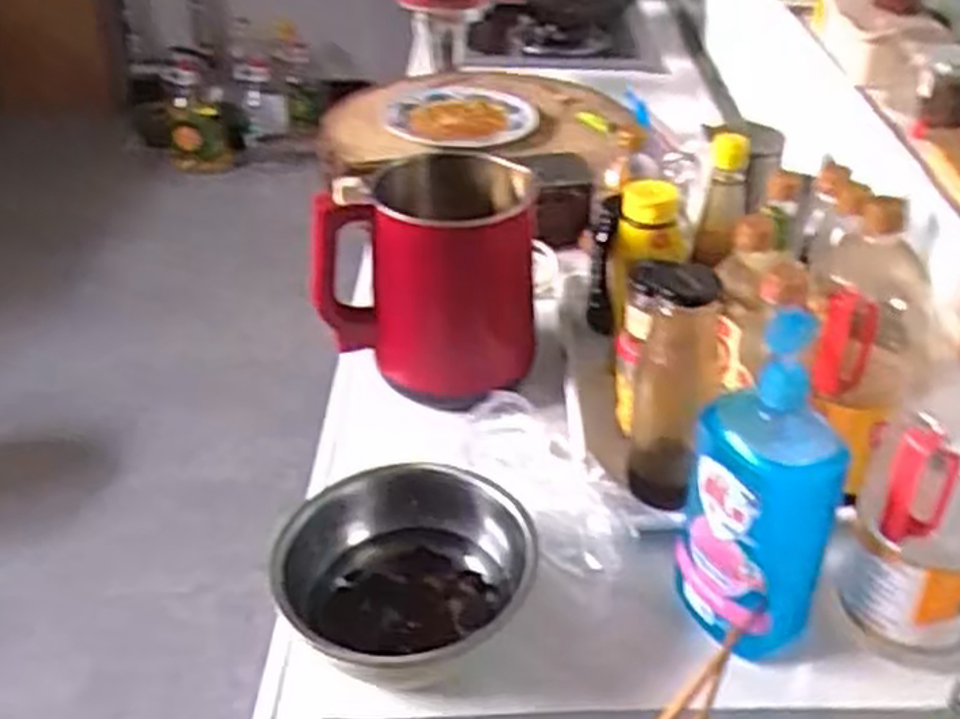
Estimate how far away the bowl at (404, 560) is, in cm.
79.9
